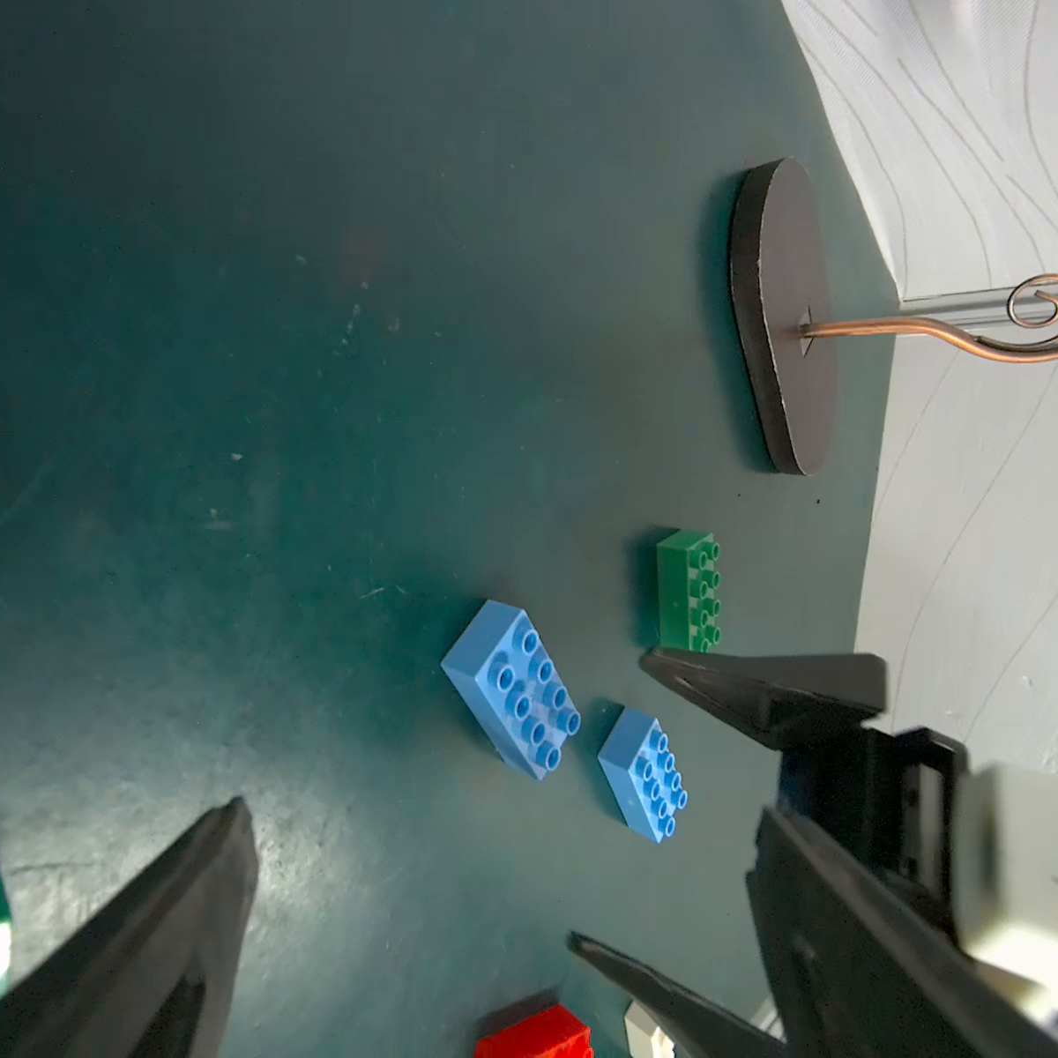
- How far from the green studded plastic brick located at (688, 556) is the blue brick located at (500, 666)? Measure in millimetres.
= 144
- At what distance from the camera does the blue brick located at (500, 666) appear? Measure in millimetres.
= 209
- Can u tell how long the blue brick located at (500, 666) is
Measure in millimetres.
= 62
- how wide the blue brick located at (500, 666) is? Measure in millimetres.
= 35
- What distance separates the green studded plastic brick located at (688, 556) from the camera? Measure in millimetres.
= 311
